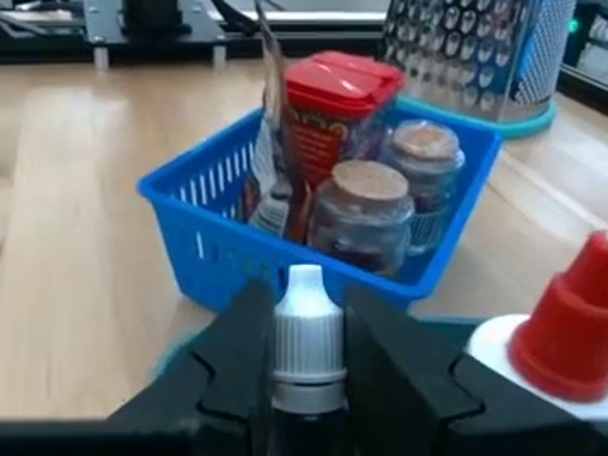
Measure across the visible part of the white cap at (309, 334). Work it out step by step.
Physical size ≈ 2.7 cm
Opposite edges: (309, 265), (309, 412)
Size in pixels = 412 − 265 = 147 px
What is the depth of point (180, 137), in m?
0.382
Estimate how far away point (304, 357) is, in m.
0.093
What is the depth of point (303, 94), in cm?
23.6
